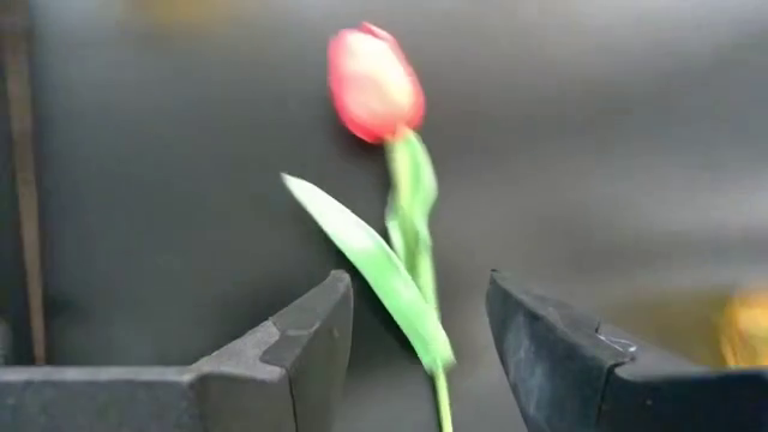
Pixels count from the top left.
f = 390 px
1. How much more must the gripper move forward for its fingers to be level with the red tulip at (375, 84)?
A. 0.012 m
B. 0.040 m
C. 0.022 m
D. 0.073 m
D. 0.073 m
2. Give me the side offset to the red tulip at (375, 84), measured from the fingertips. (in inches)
left: 0.6 in
